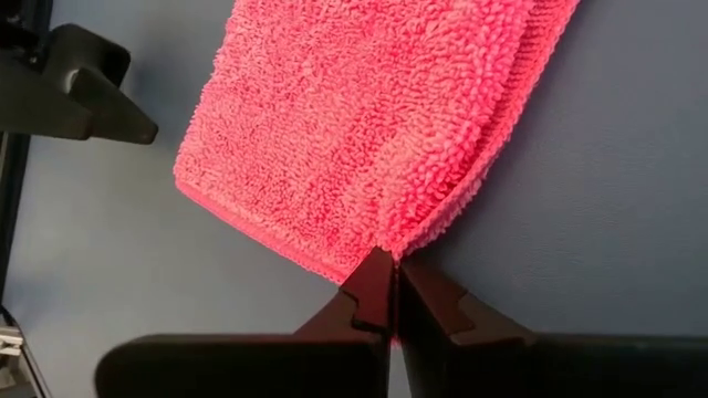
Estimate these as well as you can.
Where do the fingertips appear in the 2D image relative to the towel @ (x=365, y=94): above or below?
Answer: below
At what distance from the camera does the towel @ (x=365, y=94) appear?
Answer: 12.6 centimeters
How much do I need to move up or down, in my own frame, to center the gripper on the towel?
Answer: up by 4.6 centimeters
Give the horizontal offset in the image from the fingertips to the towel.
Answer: left by 0.7 centimeters
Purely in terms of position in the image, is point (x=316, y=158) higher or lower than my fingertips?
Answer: higher
